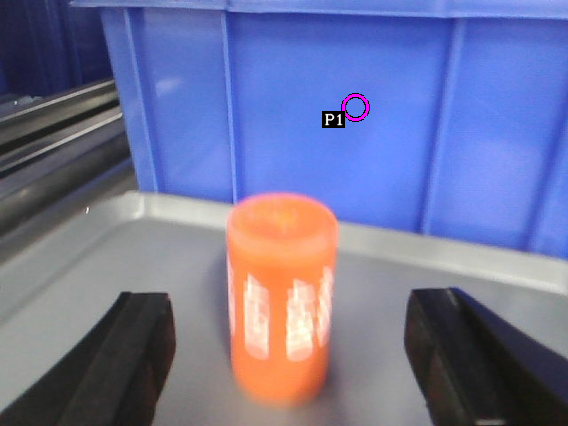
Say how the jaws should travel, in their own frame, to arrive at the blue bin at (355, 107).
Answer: 4.8 centimeters right, then 2.5 centimeters up, then 18.2 centimeters forward
